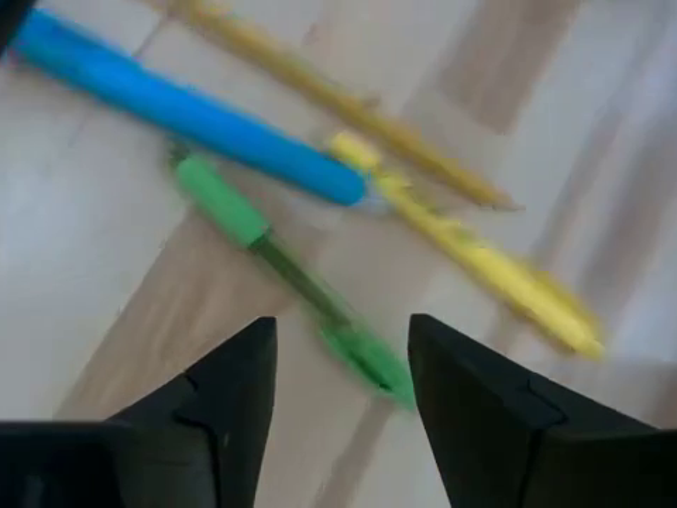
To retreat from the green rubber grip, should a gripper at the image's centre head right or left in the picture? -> right
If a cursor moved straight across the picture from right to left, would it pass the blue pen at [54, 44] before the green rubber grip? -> no
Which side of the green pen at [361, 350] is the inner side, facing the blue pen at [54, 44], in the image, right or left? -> left
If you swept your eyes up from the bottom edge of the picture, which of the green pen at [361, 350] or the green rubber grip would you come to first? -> the green pen
